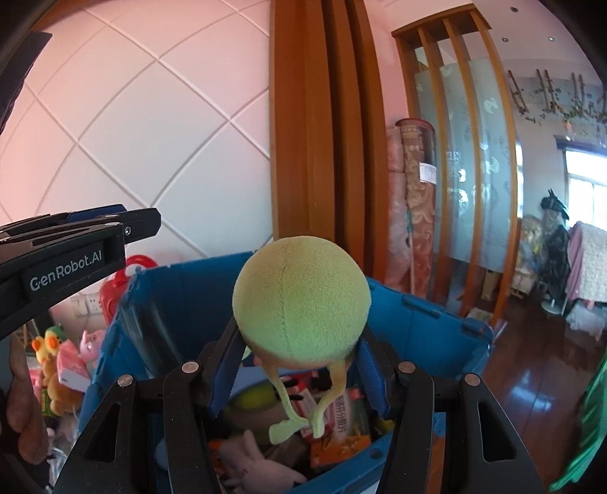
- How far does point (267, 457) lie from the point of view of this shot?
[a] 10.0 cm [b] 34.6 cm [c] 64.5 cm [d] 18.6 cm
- d
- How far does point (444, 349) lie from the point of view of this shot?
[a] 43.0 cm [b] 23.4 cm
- b
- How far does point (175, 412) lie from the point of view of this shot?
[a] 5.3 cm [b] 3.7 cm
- a
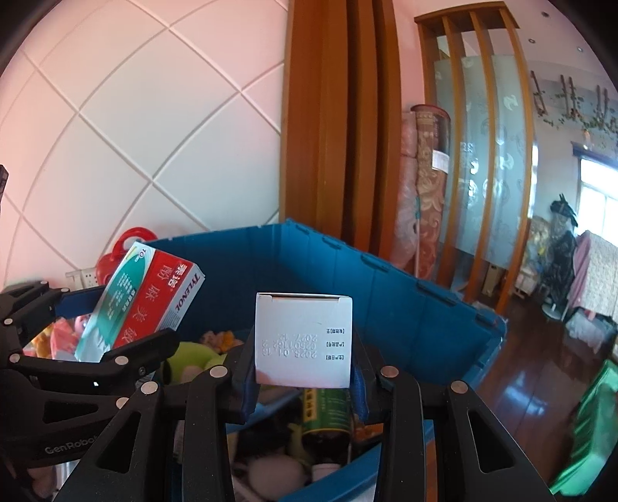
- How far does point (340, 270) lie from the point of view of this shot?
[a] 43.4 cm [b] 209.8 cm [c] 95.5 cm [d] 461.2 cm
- a
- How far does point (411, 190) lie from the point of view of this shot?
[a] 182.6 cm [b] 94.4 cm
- b
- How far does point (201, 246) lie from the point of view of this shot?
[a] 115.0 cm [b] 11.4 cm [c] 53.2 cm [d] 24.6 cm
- c
